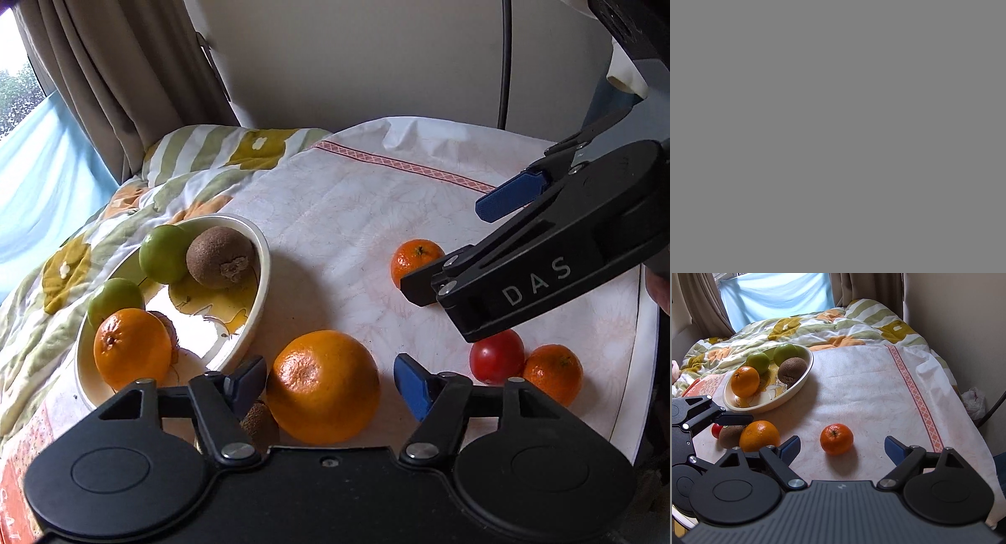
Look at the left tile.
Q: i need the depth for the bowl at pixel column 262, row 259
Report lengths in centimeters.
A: 21.1 cm.
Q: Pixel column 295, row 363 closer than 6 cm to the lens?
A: No.
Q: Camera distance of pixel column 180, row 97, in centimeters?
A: 102.3 cm.
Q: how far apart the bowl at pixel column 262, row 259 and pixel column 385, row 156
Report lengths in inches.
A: 8.1 in.
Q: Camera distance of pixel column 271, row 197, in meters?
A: 0.324 m.
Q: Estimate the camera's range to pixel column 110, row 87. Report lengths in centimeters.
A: 72.0 cm.
